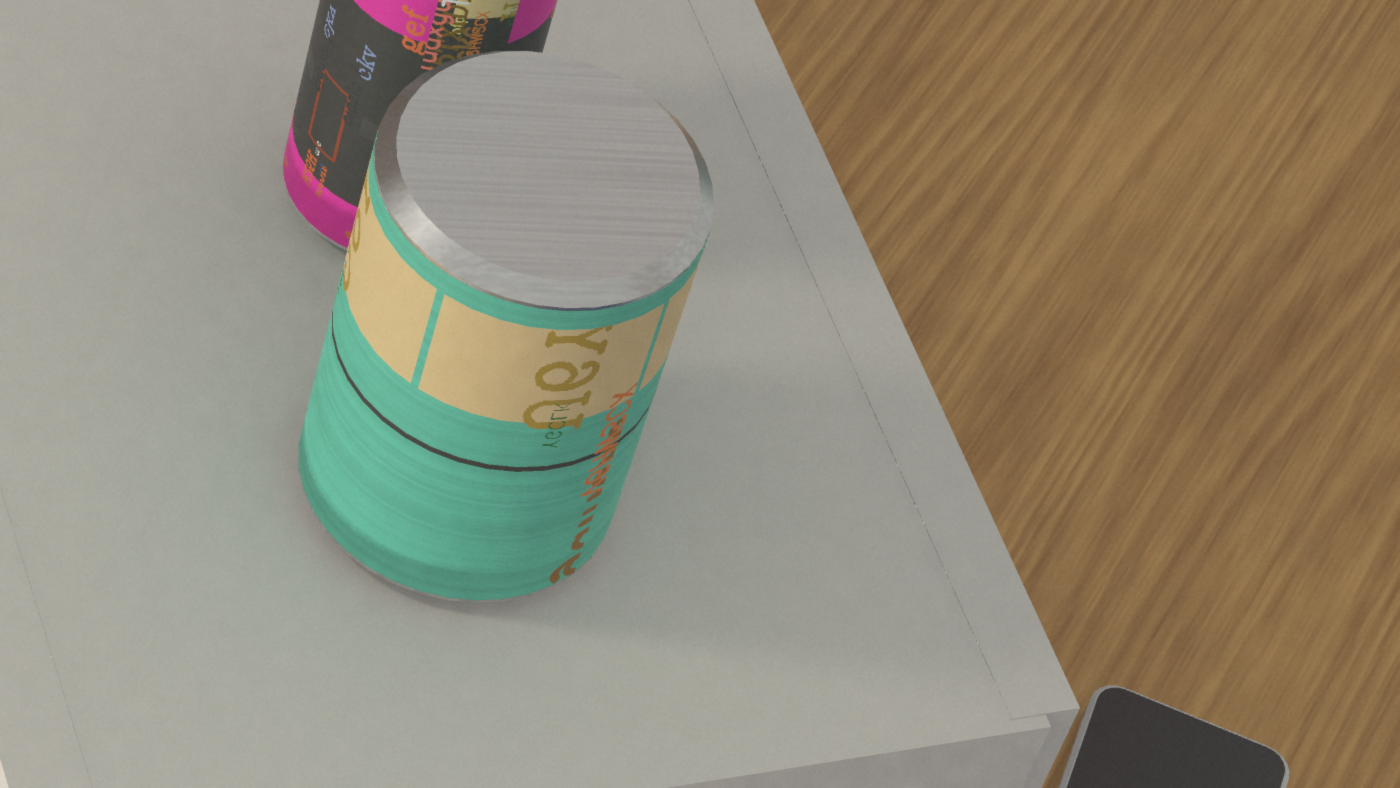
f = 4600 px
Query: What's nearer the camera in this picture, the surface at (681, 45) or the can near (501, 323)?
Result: The can near (501, 323).
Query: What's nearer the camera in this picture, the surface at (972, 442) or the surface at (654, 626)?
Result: The surface at (654, 626).
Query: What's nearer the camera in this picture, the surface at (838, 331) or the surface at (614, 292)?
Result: The surface at (614, 292).
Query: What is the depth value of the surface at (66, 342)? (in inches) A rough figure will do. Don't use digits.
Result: Forty-two inches.
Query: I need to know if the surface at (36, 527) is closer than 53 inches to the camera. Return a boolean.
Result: True
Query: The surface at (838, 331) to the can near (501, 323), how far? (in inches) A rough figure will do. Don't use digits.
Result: Seven inches.
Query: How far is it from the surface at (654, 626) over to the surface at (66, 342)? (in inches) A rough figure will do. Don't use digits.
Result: Six inches.
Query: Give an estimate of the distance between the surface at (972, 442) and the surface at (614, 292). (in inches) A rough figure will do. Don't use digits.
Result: Twenty-five inches.
